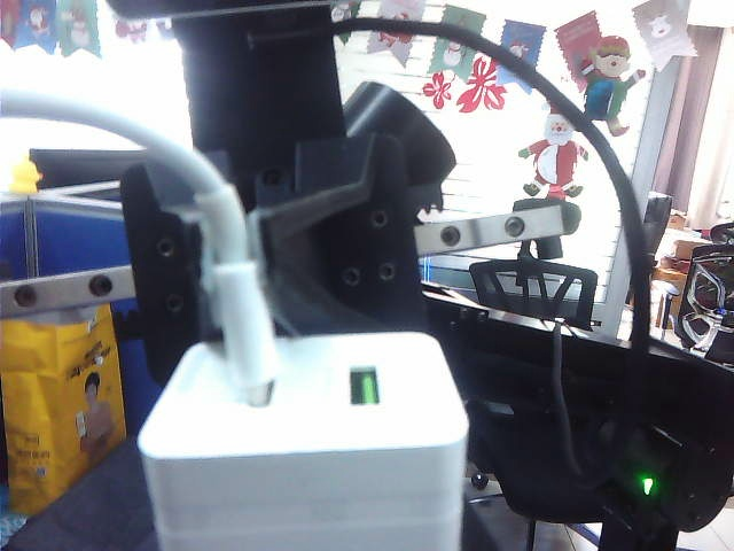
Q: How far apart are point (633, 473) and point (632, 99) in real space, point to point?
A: 179.2 centimetres.
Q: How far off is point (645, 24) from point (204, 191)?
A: 194.9 centimetres.
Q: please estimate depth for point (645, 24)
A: 164.0 centimetres.
